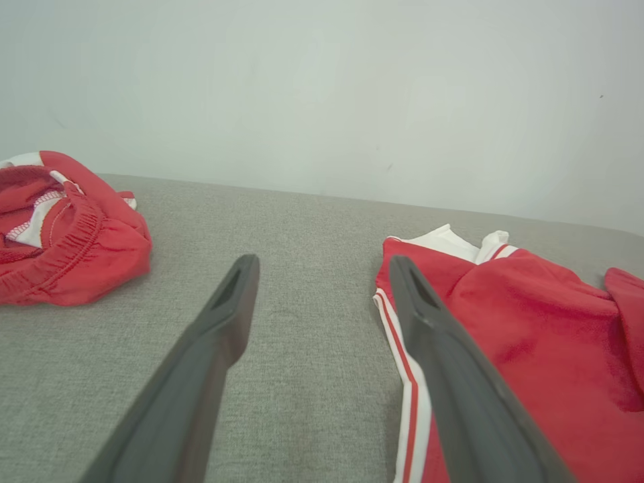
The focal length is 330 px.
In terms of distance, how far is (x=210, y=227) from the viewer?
321 millimetres

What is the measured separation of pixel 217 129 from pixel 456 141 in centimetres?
44.7

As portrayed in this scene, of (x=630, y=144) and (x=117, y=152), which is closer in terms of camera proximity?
(x=117, y=152)

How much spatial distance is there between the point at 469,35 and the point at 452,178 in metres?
0.256

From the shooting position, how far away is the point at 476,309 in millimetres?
240

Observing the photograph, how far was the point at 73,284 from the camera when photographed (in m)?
0.205

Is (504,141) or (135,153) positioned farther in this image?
(504,141)

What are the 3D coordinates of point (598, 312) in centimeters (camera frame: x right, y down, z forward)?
(22.0, 5.6, 26.3)

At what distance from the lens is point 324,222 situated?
0.367 meters

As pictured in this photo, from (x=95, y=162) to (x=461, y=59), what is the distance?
2.173 feet

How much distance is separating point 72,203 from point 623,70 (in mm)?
897

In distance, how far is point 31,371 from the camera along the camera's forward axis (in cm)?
17.6

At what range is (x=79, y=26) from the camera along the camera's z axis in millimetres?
454

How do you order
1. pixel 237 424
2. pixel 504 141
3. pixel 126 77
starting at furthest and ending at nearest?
pixel 504 141, pixel 126 77, pixel 237 424

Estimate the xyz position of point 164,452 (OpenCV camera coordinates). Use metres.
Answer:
(-0.026, 0.035, 0.054)

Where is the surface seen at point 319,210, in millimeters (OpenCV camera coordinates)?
(-3, -38, 398)

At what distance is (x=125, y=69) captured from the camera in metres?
0.493

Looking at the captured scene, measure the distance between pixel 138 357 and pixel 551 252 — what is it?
43.8 centimetres

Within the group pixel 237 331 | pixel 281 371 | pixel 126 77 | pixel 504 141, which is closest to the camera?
pixel 237 331

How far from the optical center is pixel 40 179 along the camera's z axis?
0.807ft

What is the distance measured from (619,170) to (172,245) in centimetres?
91.8

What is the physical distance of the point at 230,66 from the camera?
51.3 centimetres

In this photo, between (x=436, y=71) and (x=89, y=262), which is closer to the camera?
(x=89, y=262)
